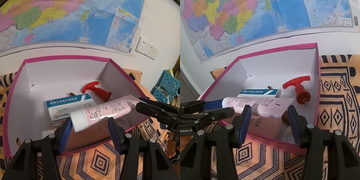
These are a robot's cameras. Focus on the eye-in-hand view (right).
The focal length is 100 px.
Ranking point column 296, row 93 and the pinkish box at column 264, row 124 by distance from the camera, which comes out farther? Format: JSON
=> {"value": "point column 296, row 93"}
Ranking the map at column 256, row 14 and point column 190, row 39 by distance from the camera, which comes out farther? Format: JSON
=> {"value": "point column 190, row 39"}
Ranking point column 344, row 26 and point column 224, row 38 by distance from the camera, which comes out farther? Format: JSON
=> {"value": "point column 224, row 38"}
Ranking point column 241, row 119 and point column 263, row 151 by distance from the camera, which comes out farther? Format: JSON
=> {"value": "point column 263, row 151"}
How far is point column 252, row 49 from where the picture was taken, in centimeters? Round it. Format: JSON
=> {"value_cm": 36}
